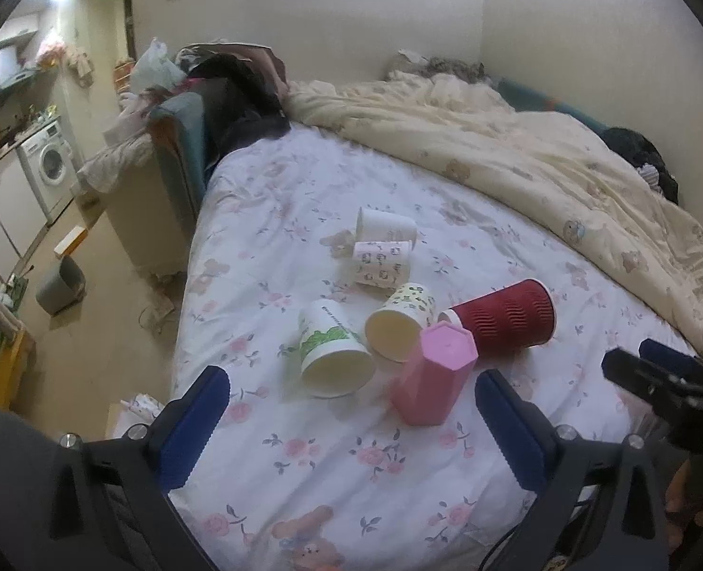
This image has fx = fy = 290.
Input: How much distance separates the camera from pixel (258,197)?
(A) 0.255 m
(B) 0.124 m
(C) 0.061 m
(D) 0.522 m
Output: D
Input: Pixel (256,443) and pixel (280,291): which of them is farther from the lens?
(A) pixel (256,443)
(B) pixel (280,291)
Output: B
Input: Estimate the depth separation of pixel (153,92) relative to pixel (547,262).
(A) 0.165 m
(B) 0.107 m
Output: A
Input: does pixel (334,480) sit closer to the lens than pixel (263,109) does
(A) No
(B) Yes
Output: B
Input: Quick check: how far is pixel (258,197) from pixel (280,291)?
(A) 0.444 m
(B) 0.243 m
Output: B
